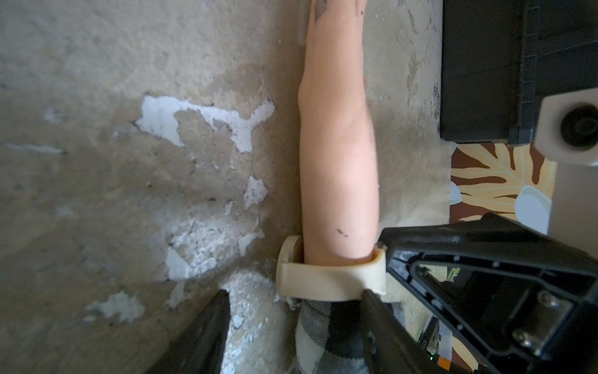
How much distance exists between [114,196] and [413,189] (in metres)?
0.320

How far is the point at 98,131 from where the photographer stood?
0.216ft

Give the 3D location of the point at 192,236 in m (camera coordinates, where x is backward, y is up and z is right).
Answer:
(-0.087, -0.020, -0.043)

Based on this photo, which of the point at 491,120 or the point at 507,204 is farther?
the point at 507,204

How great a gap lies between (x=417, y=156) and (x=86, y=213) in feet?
1.120

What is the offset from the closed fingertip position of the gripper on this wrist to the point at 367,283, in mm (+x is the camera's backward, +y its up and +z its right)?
(-1, 8, 32)

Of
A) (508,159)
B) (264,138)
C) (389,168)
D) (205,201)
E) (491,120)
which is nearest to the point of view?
(205,201)

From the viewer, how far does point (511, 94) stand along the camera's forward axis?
311 mm

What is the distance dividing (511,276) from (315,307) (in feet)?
0.338

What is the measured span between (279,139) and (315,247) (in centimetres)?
5.8

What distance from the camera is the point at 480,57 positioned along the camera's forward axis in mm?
336

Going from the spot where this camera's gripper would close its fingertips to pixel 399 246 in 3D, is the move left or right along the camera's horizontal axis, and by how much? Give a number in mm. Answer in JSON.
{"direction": "right", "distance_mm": 57}

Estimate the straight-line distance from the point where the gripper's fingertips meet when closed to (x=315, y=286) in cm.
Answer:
1.1

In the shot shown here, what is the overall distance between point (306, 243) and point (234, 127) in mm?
65

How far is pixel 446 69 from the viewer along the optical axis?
37.4cm

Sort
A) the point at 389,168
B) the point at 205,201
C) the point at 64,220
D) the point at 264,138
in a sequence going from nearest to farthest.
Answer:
the point at 64,220 < the point at 205,201 < the point at 264,138 < the point at 389,168

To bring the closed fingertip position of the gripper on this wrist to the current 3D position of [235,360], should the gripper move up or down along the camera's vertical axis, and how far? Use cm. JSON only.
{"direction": "down", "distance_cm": 3.2}

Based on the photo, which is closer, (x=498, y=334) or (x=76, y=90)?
(x=76, y=90)

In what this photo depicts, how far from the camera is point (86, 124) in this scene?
64 mm

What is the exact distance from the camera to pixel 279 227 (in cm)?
12.1

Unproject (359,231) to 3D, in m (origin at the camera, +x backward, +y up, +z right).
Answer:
(-0.097, -0.021, 0.029)

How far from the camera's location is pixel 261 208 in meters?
0.111

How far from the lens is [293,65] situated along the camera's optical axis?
0.403 ft

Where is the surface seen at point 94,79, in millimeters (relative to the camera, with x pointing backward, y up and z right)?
(-64, 30, -62)

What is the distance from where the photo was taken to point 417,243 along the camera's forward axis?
114mm

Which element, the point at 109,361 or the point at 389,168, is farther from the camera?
the point at 389,168

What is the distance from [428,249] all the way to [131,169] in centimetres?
13.6
